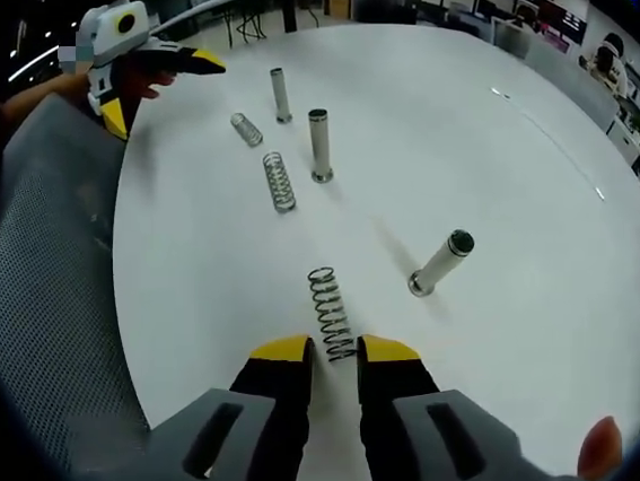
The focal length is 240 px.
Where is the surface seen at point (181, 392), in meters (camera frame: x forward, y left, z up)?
(0.108, 0.087, -0.095)

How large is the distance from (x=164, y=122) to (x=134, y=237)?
19.7 cm

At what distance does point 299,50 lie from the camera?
0.352 m

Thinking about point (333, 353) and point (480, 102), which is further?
point (480, 102)

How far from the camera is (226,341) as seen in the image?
125 millimetres

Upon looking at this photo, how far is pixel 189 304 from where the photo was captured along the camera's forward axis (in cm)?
13.7

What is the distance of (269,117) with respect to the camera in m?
0.227

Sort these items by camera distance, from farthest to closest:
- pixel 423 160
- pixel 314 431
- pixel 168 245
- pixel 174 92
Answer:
pixel 174 92 → pixel 423 160 → pixel 168 245 → pixel 314 431

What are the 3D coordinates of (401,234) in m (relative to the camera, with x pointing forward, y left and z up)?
(0.152, -0.054, 0.004)

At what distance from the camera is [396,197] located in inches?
6.58

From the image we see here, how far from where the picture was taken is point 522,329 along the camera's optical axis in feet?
0.365

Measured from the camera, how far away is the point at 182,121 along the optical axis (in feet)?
0.819

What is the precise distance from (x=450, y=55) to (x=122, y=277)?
67.8cm

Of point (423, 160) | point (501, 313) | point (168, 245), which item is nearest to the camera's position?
point (501, 313)

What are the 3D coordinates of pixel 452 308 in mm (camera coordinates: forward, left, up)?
(126, -80, -42)

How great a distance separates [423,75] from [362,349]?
387 millimetres

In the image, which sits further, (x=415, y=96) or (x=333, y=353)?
(x=415, y=96)

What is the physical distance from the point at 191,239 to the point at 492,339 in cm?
21.8

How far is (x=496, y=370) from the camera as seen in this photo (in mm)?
102

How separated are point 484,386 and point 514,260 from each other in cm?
9.4

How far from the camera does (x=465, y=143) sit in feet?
0.647

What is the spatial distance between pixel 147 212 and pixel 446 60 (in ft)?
1.854

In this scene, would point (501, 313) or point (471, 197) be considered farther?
point (471, 197)
